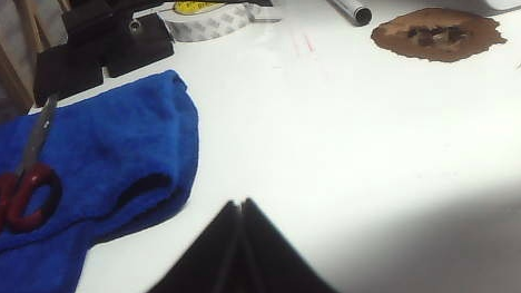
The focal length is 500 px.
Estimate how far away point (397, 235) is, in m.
0.28
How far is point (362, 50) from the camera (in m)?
0.44
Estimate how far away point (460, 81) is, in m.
0.36
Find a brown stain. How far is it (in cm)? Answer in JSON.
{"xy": [434, 33], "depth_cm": 42.6}
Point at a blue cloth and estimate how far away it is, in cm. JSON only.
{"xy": [120, 147], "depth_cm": 36.2}
